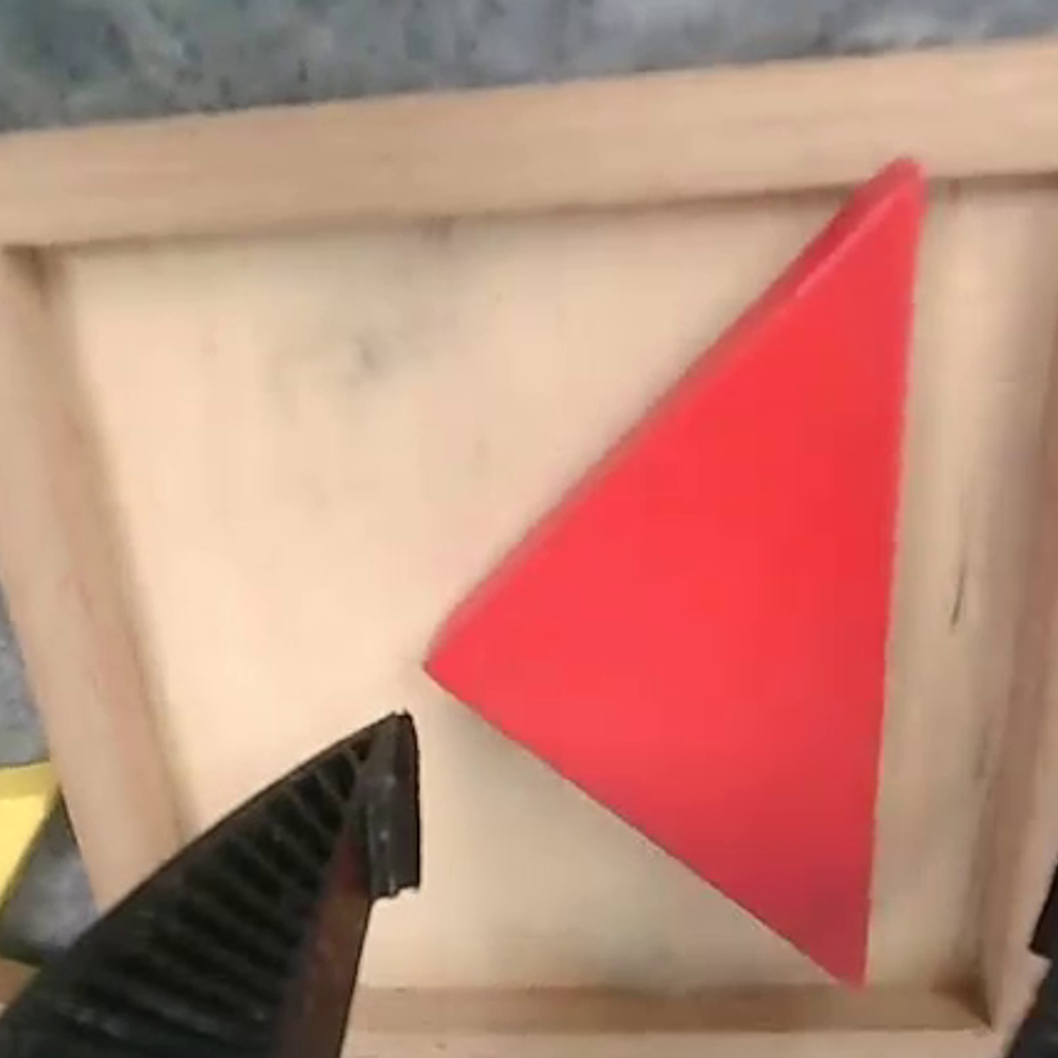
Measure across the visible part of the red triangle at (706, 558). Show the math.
Actual size ≈ 4.4 cm
Edges: (517, 544), (895, 573)
Size in the image = sqrt((895 - 517)^2 + (573 - 544)^2) = 379 px
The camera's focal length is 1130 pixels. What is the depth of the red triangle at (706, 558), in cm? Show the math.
Depth = focal length * actual size / size in the image = 1130 * 4.4 / 379 = 13.1 cm
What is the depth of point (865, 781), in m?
0.144
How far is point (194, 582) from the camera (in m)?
0.143
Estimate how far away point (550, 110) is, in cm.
10.7
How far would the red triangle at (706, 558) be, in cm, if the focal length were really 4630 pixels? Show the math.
Depth = focal length * actual size / size in the image = 4630 * 4.4 / 379 = 53.8 cm
